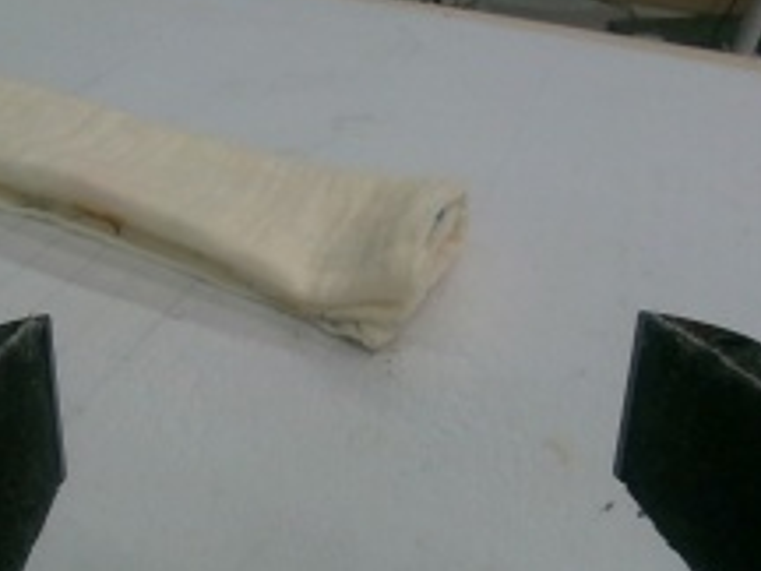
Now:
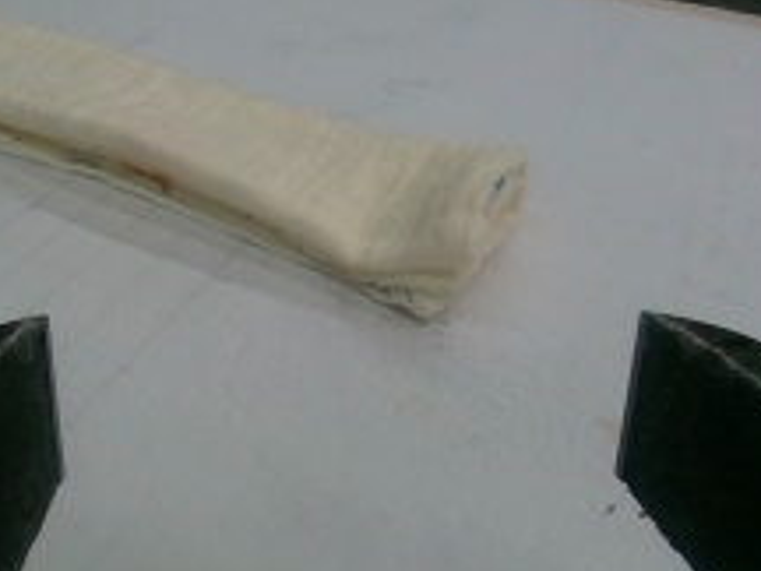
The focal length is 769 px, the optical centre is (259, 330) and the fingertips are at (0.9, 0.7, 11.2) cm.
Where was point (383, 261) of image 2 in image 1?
[332, 294]
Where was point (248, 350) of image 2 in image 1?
[202, 386]
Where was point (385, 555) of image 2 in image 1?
out of view
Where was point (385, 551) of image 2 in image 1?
out of view
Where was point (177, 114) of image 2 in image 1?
[127, 156]
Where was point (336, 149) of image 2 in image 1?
[283, 186]
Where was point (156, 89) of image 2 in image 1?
[106, 132]
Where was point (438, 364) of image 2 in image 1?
[389, 393]
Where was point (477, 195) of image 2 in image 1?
[420, 227]
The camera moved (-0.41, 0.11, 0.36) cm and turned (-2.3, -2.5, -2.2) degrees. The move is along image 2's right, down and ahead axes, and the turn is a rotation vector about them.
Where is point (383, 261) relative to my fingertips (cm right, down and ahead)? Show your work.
In image 1: (332, 294)
Lens distortion: small
Corrected for the turn = (332, 294) rotated by (2.3, 2.5, 2.2) degrees = (368, 266)
Parallax in x = 368 − 383 = -15 px
Pixels from centre = 368 − 259 = 109 px
Depth = (focal length × move right − pixels from centre × move ahead) / parallax = (769 × (-0.41) − 109 × 0.36) / (-15) = (-315.29 − 39.24) / (-15) = -354.53 / (-15) = 23.6 cm
Right of the camera = (x − centre x) × depth / focal length = (383 − 259) × 23.6 / 769 = 3.8 cm
Down from the camera = (y − centre y) × depth / focal length = (261 − 330) × 23.6 / 769 = -2.1 cm
Offset = (right, down, depth) − fingertips = (3.8, -2.1, 23.6) − (0.9, 0.7, 11.2) = (2.9, -2.8, 12.4) cm
Between the fingers? no
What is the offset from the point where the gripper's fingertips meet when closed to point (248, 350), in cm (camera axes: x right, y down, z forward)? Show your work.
In image 1: (202, 386)
Lens distortion: small
Corrected for the turn = (202, 386) rotated by (2.3, 2.5, 2.2) degrees = (234, 353)
Parallax in x = 234 − 248 = -14 px
Pixels from centre = 234 − 259 = -25 px
Depth = (focal length × move right − pixels from centre × move ahead) / parallax = (769 × (-0.41) − (-25) × 0.36) / (-14) = (-315.29 − (-9)) / (-14) = -306.29 / (-14) = 21.9 cm
Right of the camera = (x − centre x) × depth / focal length = (248 − 259) × 21.9 / 769 = -0.3 cm
Down from the camera = (y − centre y) × depth / focal length = (350 − 330) × 21.9 / 769 = 0.6 cm
Offset = (right, down, depth) − fingertips = (-0.3, 0.6, 21.9) − (0.9, 0.7, 11.2) = (-1.2, -0.1, 10.7) cm
Between the fingers? no
